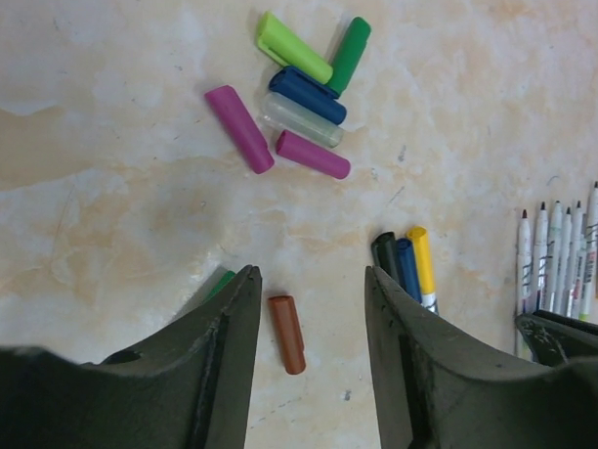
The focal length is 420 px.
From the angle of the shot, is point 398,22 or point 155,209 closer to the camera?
point 155,209

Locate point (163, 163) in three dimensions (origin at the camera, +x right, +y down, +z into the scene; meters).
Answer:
(-0.056, -0.025, 0.176)

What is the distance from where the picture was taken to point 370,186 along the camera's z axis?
0.785 ft

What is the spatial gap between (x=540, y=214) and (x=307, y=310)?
0.773ft

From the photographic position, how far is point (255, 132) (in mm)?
186

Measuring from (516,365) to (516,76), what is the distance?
0.31 meters

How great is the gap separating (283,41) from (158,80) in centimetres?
5.8

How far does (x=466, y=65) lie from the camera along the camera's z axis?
0.28 metres

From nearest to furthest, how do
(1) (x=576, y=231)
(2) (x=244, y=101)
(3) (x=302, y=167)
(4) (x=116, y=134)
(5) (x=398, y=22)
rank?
(4) (x=116, y=134) < (2) (x=244, y=101) < (3) (x=302, y=167) < (5) (x=398, y=22) < (1) (x=576, y=231)

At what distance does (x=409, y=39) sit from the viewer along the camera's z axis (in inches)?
9.66

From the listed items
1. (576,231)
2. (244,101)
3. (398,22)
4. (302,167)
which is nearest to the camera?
(244,101)

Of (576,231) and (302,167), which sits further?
(576,231)

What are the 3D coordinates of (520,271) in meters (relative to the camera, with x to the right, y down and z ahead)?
(0.180, 0.038, 0.336)

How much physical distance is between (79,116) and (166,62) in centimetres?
4.1

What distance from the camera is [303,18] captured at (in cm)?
20.5

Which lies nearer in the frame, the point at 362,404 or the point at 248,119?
the point at 248,119

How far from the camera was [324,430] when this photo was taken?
238 millimetres

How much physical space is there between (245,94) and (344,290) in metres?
0.12

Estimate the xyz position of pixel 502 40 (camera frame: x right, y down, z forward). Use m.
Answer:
(0.147, -0.132, 0.296)

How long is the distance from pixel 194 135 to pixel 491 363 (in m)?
0.15

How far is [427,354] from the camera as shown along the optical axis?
2.91 inches

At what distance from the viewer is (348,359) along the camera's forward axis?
0.24 meters

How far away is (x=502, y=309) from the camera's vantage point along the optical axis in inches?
12.93
